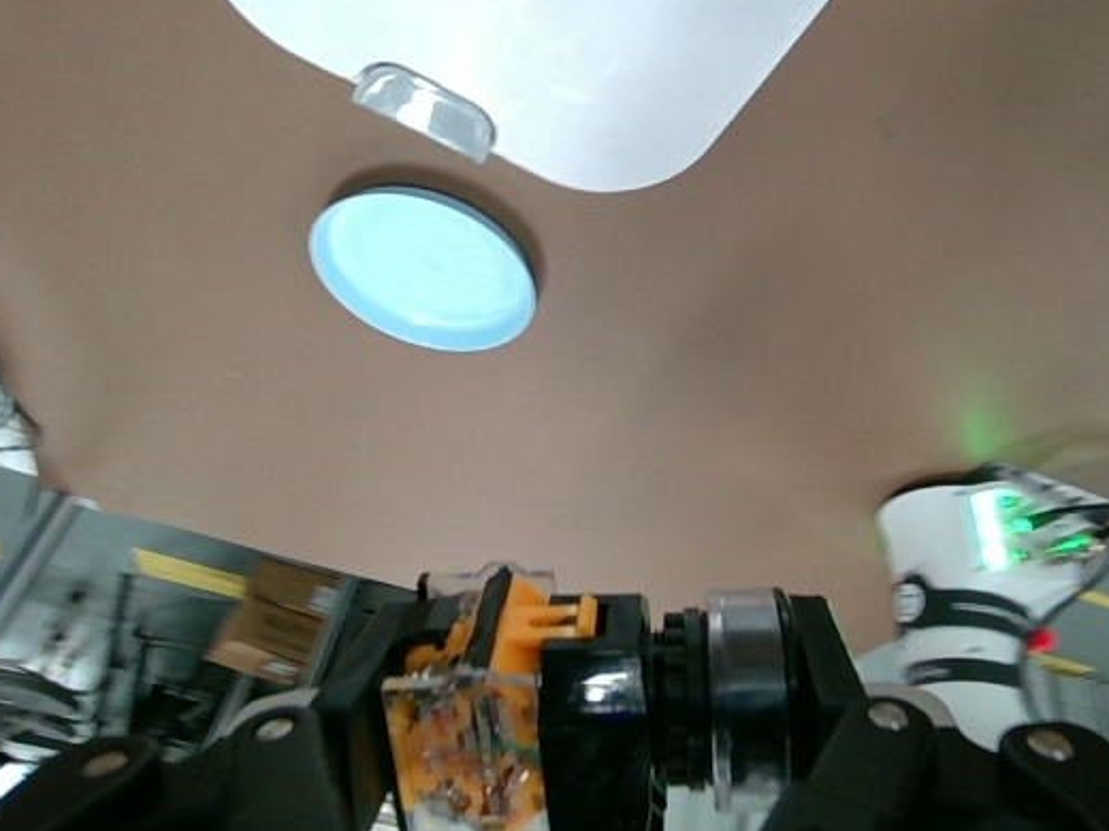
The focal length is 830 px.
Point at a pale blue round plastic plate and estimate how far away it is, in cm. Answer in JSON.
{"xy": [412, 261], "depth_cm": 70.1}
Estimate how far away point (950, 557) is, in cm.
80.2
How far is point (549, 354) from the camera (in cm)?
78.1
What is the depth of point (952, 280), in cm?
63.7
